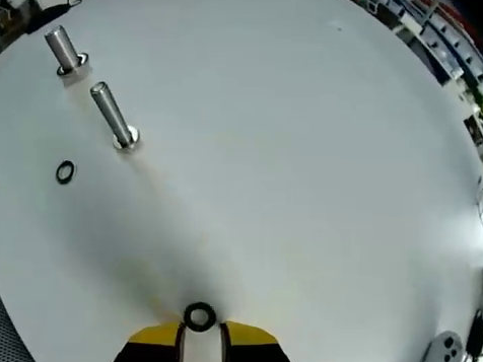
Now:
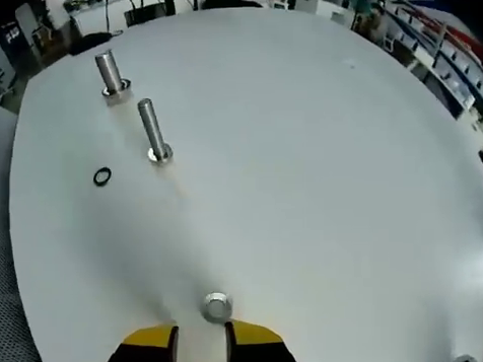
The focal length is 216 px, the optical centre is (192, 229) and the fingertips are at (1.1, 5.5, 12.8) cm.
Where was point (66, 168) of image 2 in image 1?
[28, 166]
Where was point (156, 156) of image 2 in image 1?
[121, 143]
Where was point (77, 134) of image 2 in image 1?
[35, 124]
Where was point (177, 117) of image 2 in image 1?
[141, 94]
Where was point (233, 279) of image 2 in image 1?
[222, 277]
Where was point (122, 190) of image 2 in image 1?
[88, 185]
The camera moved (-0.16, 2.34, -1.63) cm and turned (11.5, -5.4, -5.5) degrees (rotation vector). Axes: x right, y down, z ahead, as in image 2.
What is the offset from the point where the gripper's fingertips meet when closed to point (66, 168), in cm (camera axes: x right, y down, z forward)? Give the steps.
Match in image 1: (28, 166)
Lens distortion: too large to triangulate
Depth by eye ≈ 18.6 cm
Right of the camera ≈ -12.8 cm
Down from the camera ≈ -6.2 cm
From the fingertips = (right, down, depth) - fingertips = (-12.8, -6.2, 18.6) - (1.1, 5.5, 12.8) = (-13.9, -11.7, 5.8) cm
Between the fingers? no
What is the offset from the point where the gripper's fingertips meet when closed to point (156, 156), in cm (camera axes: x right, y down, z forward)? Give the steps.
Match in image 1: (121, 143)
Lens distortion: too large to triangulate
Depth by eye ≈ 16.5 cm
Right of the camera ≈ -2.9 cm
Down from the camera ≈ -5.9 cm
From the fingertips = (right, down, depth) - fingertips = (-2.9, -5.9, 16.5) - (1.1, 5.5, 12.8) = (-4.0, -11.4, 3.7) cm
Between the fingers? no
